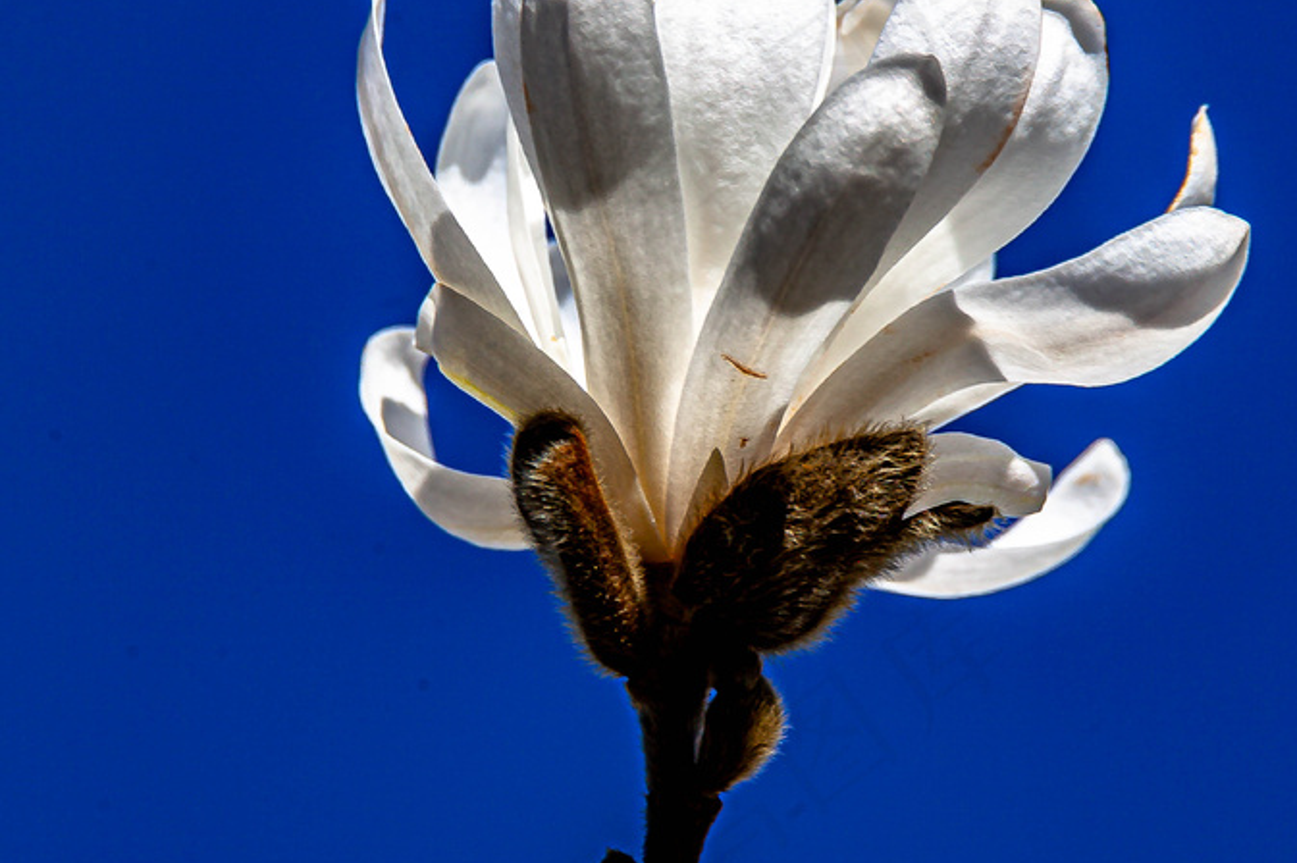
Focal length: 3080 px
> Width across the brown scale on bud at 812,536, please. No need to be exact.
That'd be about 13 millimeters.
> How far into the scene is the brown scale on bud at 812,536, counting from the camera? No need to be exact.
Maybe 250 millimeters.
